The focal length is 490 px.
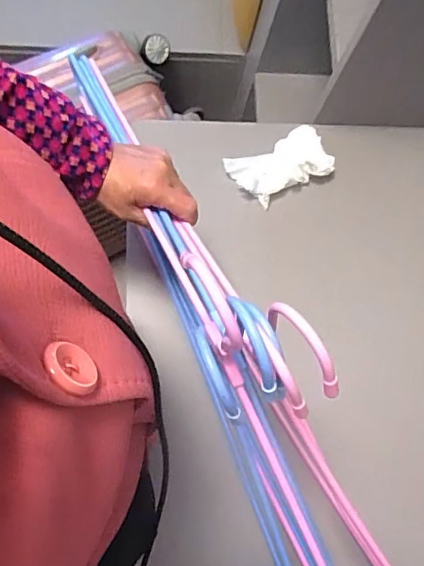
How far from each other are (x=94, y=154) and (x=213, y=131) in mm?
321

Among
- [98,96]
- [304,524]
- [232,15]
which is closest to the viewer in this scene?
[304,524]

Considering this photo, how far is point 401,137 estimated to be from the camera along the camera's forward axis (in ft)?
2.68

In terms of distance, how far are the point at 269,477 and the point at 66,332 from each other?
429 millimetres

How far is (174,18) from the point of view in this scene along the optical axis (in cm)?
135.3

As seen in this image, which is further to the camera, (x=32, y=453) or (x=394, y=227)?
(x=394, y=227)

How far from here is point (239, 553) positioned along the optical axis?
573 millimetres

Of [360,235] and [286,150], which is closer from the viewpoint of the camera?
[286,150]

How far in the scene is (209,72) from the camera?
1276mm

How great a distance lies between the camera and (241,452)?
1.964 feet

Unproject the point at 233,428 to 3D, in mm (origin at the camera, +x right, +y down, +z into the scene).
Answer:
(27, 182, 602)

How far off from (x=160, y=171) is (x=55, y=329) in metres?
0.28

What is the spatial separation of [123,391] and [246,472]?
40.6 cm

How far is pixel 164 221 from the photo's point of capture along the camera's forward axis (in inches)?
19.23

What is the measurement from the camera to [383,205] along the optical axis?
2.875ft

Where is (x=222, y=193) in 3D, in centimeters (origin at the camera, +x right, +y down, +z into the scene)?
(1.2, -12.4, 72.3)

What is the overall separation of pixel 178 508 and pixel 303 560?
0.537ft

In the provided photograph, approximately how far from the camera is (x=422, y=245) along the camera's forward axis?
2.885 feet

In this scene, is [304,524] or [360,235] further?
[360,235]

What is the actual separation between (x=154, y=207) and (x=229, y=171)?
0.27 meters

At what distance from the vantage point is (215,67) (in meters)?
1.27

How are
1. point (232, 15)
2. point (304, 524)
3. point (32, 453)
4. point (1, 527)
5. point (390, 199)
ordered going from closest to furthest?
point (1, 527)
point (32, 453)
point (304, 524)
point (390, 199)
point (232, 15)

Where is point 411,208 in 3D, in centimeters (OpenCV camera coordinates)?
(32.2, -11.7, 86.8)
